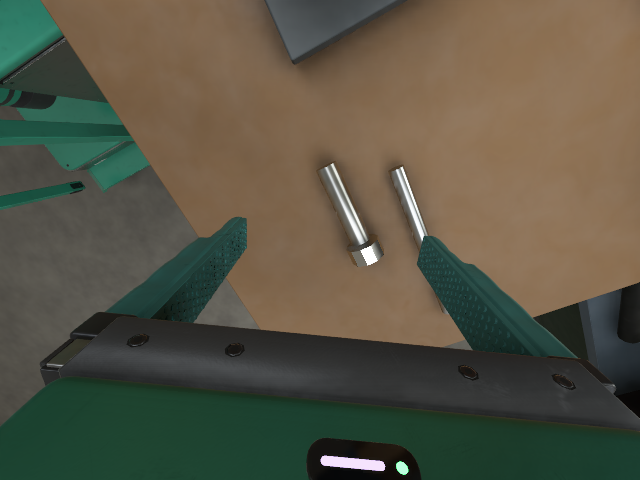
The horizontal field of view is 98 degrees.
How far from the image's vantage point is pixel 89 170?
1.040 m

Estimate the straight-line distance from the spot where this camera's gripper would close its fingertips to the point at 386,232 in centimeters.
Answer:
11.6

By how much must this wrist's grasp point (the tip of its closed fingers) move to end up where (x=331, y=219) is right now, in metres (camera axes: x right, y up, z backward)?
(0.002, 0.023, -0.094)

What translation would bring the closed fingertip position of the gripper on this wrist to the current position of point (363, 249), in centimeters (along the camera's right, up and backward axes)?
(3.3, -0.8, -6.7)

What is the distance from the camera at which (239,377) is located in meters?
0.062

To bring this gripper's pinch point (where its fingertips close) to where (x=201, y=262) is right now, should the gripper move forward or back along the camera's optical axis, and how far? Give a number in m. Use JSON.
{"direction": "back", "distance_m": 0.075}

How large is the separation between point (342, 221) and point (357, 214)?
0.054ft

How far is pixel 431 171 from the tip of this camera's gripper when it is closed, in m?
0.144

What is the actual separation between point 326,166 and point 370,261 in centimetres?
10.3

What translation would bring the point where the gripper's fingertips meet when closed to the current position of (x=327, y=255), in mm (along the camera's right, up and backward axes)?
(-2, -16, -110)

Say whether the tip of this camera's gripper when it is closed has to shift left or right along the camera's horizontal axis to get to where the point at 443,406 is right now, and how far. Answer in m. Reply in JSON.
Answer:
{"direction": "right", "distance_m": 0.017}

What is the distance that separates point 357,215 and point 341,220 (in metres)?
0.017

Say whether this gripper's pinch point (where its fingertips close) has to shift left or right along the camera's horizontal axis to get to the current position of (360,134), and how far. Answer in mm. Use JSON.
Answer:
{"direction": "right", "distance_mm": 29}

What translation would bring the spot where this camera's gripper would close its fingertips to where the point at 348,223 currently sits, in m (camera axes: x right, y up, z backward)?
(0.019, 0.018, -0.073)

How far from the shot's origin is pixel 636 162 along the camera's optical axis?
0.272 meters

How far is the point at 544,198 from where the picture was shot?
11.29 inches

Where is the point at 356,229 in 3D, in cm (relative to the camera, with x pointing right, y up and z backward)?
(3.7, 1.1, -28.2)

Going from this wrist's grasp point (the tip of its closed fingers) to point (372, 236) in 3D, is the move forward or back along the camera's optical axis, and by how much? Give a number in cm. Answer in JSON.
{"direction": "forward", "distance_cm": 8.5}

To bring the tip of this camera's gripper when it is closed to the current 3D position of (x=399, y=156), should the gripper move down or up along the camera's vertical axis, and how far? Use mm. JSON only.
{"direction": "up", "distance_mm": 84}

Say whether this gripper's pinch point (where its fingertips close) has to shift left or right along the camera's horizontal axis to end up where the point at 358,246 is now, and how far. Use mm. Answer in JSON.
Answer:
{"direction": "right", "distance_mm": 29}
